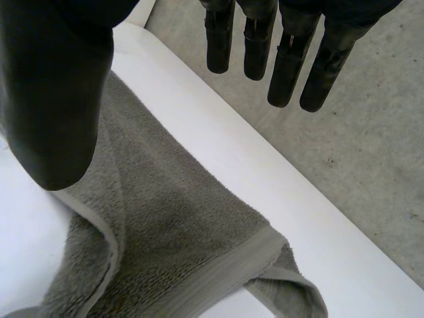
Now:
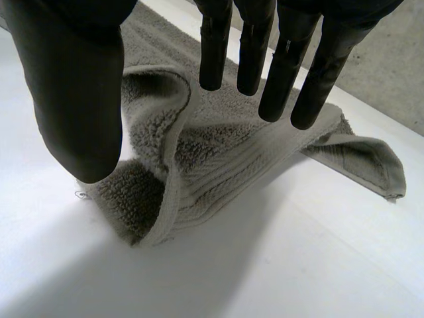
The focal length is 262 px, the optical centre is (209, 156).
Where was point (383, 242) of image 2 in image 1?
out of view
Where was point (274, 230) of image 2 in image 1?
out of view
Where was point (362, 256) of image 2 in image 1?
out of view
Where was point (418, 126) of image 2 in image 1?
[377, 239]
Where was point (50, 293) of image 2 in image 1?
out of view
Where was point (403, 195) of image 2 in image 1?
out of view
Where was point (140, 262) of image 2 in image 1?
out of view
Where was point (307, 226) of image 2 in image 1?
out of view
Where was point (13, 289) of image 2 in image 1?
out of view
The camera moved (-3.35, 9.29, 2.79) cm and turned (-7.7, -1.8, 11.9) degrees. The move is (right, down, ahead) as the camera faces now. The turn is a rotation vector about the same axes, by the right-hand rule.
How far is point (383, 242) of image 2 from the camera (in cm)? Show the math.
In image 1: out of view, so can't triangulate
Estimated depth: about 21.0 cm
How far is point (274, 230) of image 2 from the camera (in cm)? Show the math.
In image 1: out of view, so can't triangulate
Estimated depth: about 17.4 cm
